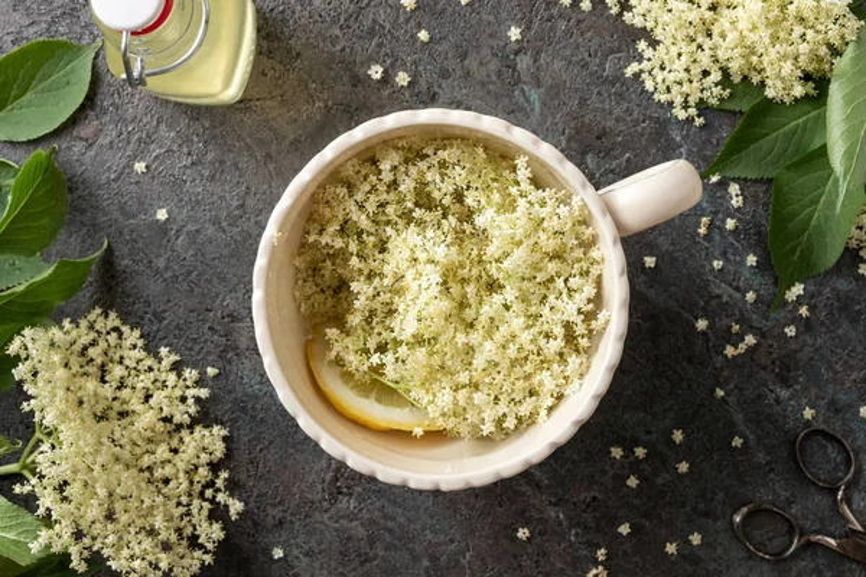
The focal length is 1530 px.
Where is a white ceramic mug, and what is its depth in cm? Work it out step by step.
Pixel: (435, 447)
Edges: (283, 404), (686, 162)
Apparent span = sqrt((686 - 283)^2 + (404 - 162)^2) = 470 px
Physical span: about 17.8 cm
Depth = focal length * physical span / apparent span = 1530 * 17.8 / 470 = 57.9 cm
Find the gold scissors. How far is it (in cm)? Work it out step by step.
Pixel: (800, 540)
Edges: (758, 556), (855, 468)
Apparent span = sqrt((855 - 758)^2 + (556 - 468)^2) = 131 px
Physical span: about 5.5 cm
Depth = focal length * physical span / apparent span = 1530 * 5.5 / 131 = 64.2 cm
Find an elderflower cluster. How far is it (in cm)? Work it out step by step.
Pixel: (453, 282)
Edges: (321, 189), (583, 374)
Apparent span = sqrt((583 - 321)^2 + (374 - 189)^2) = 321 px
Physical span: about 12.2 cm
Depth = focal length * physical span / apparent span = 1530 * 12.2 / 321 = 58.1 cm
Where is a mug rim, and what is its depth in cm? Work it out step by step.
Pixel: (534, 152)
Edges: (381, 478), (503, 120)
Apparent span = sqrt((503 - 381)^2 + (478 - 120)^2) = 378 px
Physical span: about 14.3 cm
Depth = focal length * physical span / apparent span = 1530 * 14.3 / 378 = 57.9 cm
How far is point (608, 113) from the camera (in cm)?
65.9
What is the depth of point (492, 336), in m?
0.57
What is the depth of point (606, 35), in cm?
66.1
